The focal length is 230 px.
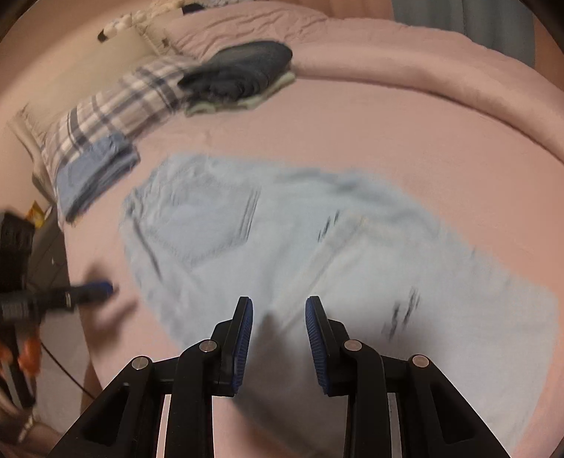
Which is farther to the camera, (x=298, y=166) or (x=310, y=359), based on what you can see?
(x=298, y=166)

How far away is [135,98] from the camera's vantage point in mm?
498

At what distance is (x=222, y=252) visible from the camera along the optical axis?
0.21 m

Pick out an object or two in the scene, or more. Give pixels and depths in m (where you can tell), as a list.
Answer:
- folded blue garment (92, 172): 0.379 m
- rolled pink duvet (389, 52)
- pink bed sheet (408, 144): 0.253 m
- plaid pillow (119, 108): 0.478 m

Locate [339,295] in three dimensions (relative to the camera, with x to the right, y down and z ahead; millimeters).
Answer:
(42, 48, 159)

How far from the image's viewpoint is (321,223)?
0.662 feet

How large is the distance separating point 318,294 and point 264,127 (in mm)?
301

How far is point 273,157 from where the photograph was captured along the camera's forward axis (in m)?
0.29

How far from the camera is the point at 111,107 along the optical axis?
0.47 metres

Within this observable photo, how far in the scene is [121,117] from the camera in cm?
48.3

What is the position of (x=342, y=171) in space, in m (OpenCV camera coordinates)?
(0.068, -0.065, 0.246)

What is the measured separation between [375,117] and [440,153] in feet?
0.41

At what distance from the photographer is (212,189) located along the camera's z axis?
0.26 metres

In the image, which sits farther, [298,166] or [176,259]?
[298,166]

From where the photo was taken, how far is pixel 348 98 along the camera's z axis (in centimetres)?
37.4

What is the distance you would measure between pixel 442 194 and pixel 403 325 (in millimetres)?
144

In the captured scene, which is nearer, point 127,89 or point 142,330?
point 142,330

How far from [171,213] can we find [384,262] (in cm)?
22.9
